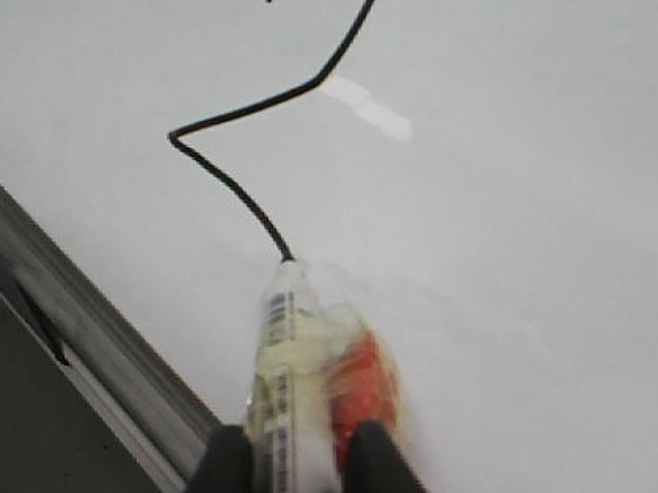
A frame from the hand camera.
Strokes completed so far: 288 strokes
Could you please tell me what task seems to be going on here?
A marker seems to be drawing a black line on a whiteboard.
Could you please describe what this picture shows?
The picture shows a blurry, pale marker at the end of a bent black line on a shiny white board, with a red and yellowish shape beside it, dark gripper tips below and a grey frame at the lower left.
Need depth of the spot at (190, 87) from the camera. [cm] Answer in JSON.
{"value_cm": 22.9}
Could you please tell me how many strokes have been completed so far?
288 strokes
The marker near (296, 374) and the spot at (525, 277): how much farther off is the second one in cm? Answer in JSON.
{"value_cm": 3.1}
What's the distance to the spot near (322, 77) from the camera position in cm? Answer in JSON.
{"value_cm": 20.5}
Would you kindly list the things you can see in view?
I can see a whiteboard with a grey frame along its edge, a black line, a marker, a blurry red and yellowish object, and dark gripper tips.
